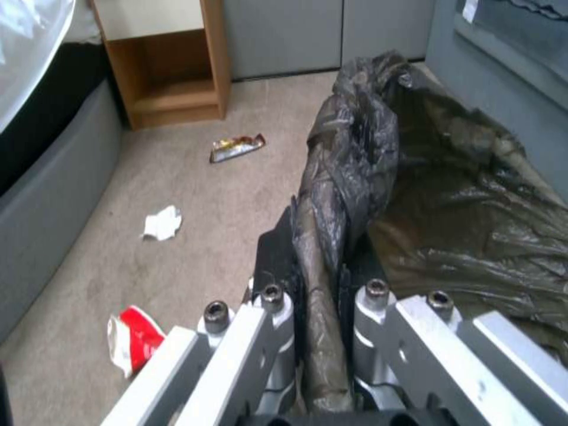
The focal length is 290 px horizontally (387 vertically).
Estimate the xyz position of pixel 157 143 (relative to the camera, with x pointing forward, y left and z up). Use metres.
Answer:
(1.134, 0.494, 0.220)

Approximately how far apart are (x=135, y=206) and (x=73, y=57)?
392mm

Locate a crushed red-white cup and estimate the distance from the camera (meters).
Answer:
[132, 339], 0.554 meters

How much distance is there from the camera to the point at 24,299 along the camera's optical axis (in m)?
0.661

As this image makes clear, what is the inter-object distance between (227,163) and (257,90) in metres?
0.476

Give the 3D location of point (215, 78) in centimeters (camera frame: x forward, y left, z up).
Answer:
(112.6, 26.6, 40.7)

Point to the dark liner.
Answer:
(462, 238)

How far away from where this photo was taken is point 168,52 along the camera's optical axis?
1.340m

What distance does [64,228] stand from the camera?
2.559 feet

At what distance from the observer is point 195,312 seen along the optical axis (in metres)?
0.659

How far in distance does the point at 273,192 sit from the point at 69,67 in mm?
682

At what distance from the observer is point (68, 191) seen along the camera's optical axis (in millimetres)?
797

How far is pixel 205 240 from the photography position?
79.5 cm

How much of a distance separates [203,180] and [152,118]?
1.439 feet

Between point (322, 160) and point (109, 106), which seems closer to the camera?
point (322, 160)

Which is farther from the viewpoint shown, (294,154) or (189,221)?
(294,154)

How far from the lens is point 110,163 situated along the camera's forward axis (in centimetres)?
100.4

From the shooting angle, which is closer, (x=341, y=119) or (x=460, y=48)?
(x=341, y=119)

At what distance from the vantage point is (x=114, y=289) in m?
0.711
